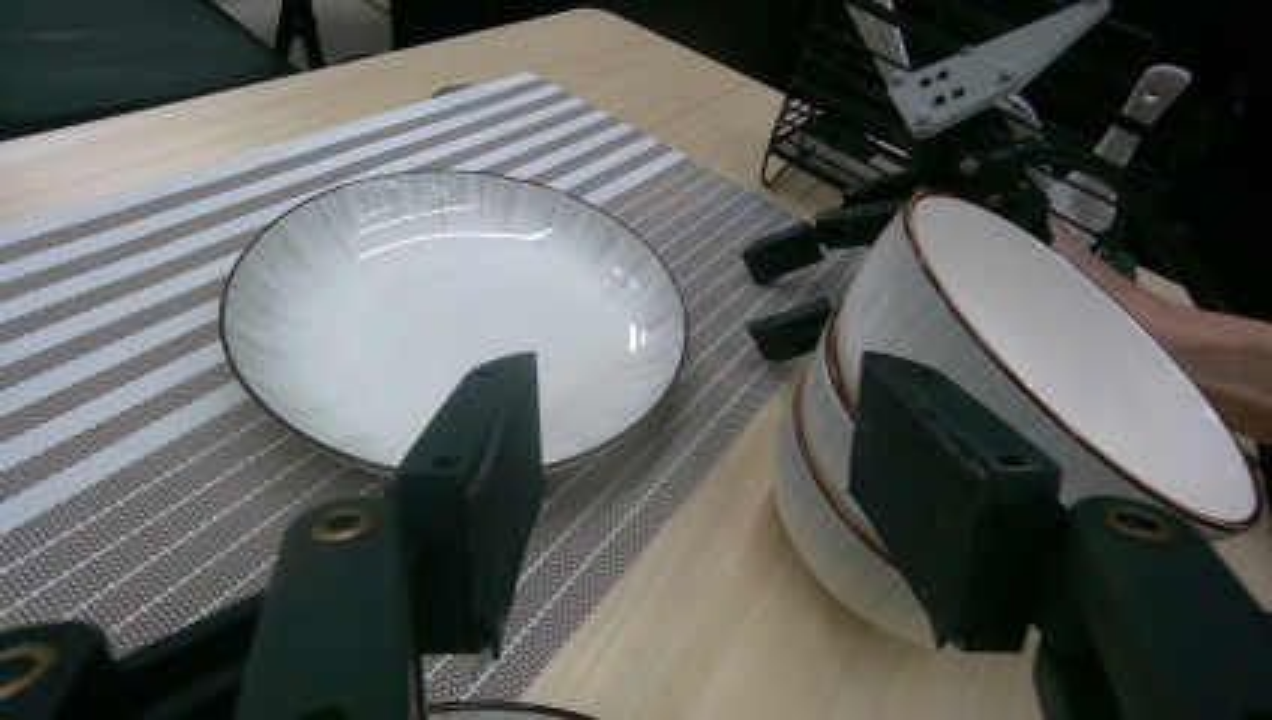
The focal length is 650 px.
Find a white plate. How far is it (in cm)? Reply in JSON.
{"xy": [427, 274], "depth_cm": 30.5}
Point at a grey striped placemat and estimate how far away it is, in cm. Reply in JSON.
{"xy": [157, 478], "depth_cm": 21.9}
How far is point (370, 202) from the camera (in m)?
0.304
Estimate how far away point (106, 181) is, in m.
0.315
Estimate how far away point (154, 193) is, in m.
0.315
